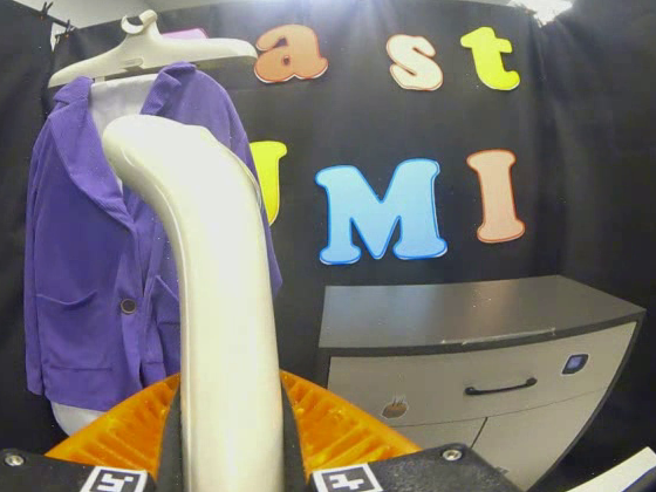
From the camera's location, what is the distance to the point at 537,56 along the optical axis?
1057 mm

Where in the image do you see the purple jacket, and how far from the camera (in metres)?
(102,264), 0.455 metres

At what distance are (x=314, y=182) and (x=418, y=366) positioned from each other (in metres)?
0.695

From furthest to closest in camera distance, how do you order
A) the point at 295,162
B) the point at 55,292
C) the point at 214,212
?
1. the point at 295,162
2. the point at 55,292
3. the point at 214,212

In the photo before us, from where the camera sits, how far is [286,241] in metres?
1.015

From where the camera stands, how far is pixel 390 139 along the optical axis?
40.47 inches

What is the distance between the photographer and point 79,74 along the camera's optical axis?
0.488 meters

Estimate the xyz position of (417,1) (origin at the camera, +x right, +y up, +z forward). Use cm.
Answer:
(37.5, 92.4, 104.3)

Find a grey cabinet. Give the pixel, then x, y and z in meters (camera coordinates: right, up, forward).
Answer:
[477, 359], at (0.196, -0.163, 0.443)

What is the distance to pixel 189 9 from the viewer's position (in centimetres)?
93.6

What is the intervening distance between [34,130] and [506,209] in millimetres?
1534

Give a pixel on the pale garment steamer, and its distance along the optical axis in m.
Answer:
[219,335], 0.111 m

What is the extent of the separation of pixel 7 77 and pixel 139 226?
40.23 inches

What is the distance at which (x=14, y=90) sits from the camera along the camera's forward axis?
0.836m

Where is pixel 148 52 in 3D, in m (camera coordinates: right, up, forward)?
(-0.272, 0.357, 0.489)

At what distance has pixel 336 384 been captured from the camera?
453 millimetres

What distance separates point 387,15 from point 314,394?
130.1cm

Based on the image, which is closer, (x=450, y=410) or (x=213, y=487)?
(x=213, y=487)

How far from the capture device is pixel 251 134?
101.1 centimetres

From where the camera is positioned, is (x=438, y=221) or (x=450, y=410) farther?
(x=438, y=221)
